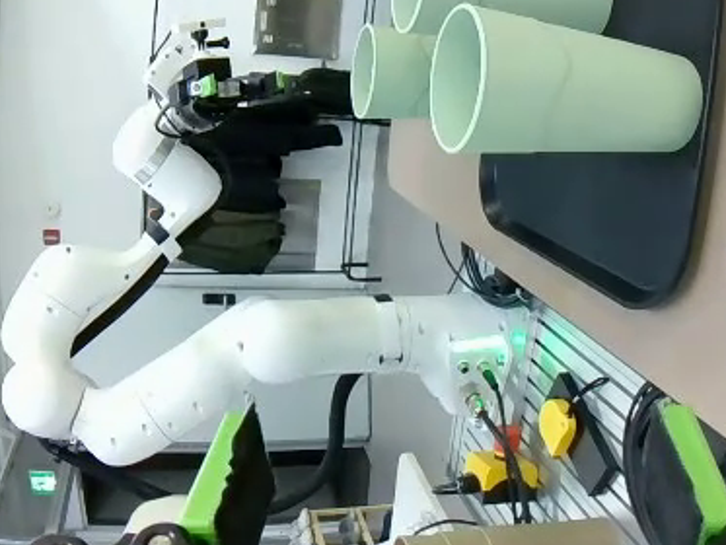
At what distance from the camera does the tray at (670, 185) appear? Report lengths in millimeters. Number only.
438

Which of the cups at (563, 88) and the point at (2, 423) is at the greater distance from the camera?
point at (2, 423)

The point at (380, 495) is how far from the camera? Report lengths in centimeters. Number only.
442.8

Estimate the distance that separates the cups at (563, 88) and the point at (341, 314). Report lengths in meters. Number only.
0.611

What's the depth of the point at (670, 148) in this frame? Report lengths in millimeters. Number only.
420

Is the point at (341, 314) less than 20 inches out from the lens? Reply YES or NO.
NO

